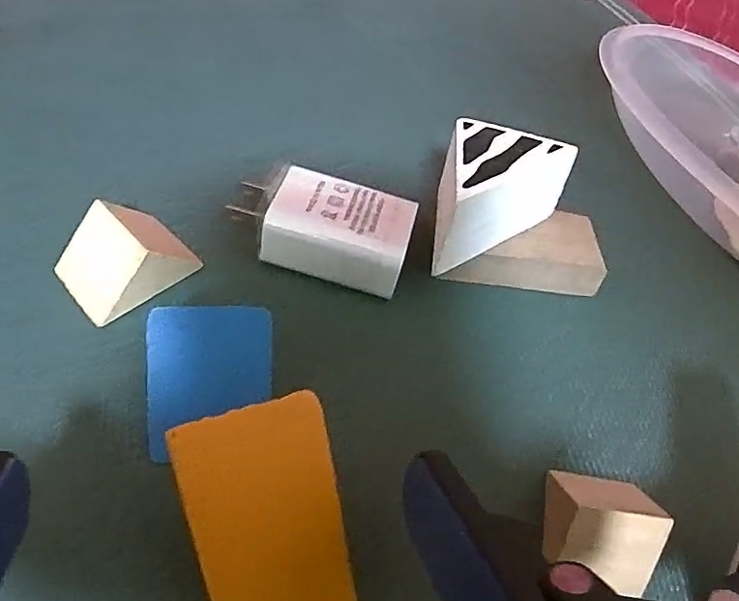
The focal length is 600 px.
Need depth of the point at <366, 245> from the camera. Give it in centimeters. 17.0
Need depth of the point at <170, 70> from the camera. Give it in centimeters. 25.8
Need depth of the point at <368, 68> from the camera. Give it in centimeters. 28.2
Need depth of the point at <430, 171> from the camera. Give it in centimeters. 23.2
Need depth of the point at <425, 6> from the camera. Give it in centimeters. 35.3
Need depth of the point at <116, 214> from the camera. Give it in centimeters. 16.4
